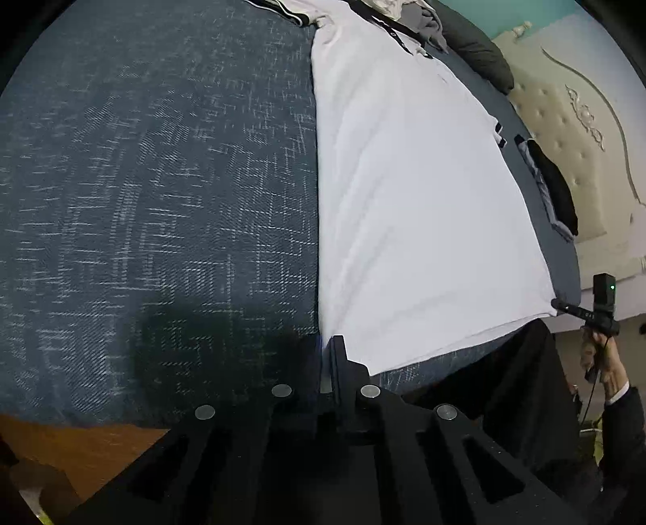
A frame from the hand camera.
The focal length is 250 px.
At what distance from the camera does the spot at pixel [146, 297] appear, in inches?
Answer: I'd say 3.6 inches.
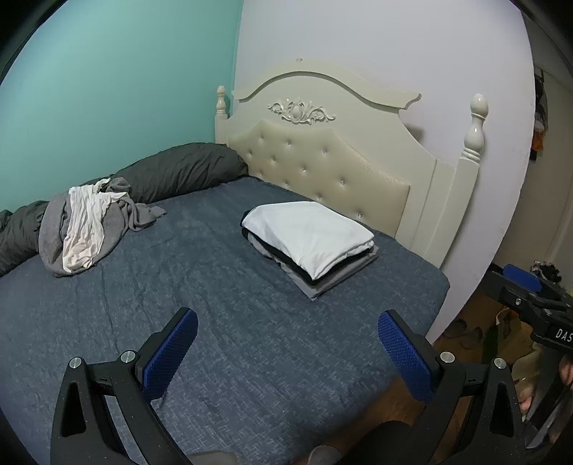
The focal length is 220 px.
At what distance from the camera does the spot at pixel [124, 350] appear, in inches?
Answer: I'd say 14.3 inches.
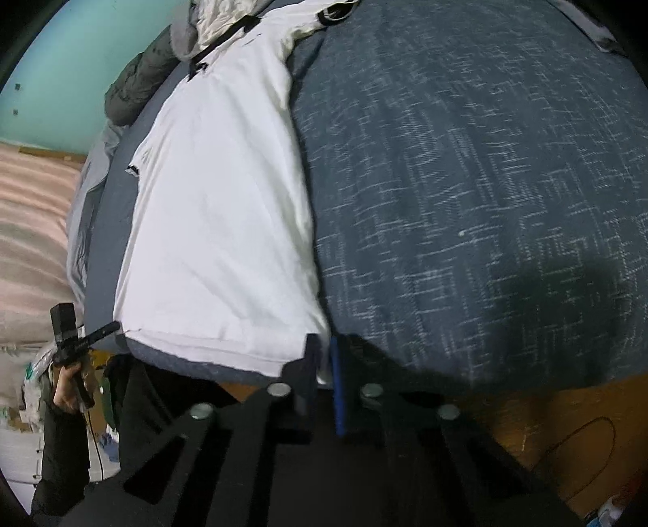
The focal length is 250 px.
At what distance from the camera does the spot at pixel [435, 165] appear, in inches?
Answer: I'd say 4.4 inches.
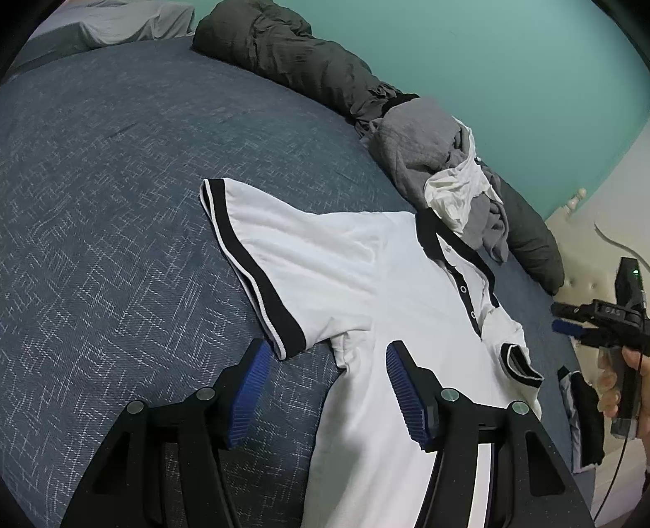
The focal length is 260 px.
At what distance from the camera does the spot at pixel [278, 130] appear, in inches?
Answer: I'd say 14.5 inches.
